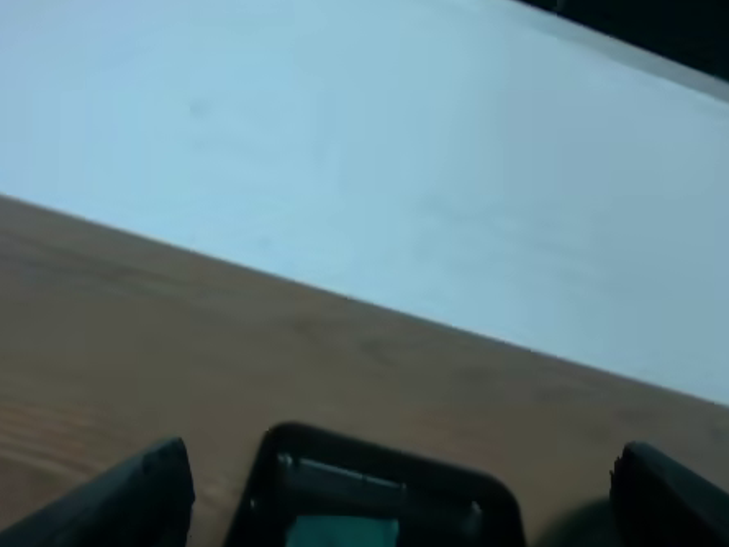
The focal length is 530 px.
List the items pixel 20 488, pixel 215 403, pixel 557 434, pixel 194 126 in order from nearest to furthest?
pixel 20 488 → pixel 215 403 → pixel 557 434 → pixel 194 126

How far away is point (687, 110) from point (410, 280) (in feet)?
1.213

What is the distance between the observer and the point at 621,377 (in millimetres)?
696

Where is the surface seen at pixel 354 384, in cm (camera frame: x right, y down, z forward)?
(-0.9, 10.7, 51.8)

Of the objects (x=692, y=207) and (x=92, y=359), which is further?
(x=692, y=207)

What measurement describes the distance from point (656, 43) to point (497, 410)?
440 mm

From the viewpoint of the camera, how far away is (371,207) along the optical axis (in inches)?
24.92

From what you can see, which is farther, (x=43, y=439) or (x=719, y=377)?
(x=719, y=377)

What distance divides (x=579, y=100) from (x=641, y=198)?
141mm

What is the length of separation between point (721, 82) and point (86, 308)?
70.7cm

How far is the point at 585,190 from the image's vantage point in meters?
0.606

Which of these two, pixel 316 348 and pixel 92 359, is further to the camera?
pixel 316 348

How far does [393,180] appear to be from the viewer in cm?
61.9

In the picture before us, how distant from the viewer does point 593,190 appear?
606 millimetres

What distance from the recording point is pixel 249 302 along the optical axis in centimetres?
59.8

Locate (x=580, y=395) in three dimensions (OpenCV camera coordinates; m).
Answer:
(0.260, 0.147, 0.619)

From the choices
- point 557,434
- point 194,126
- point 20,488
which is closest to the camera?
point 20,488

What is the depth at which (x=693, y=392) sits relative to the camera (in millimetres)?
701

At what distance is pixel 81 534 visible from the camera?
6.6 cm

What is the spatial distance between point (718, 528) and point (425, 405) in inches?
18.30

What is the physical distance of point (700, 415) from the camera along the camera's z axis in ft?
2.162

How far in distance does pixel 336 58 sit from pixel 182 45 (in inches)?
6.43

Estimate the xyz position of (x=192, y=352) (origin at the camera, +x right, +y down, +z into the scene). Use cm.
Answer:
(-15.4, 7.2, 49.1)
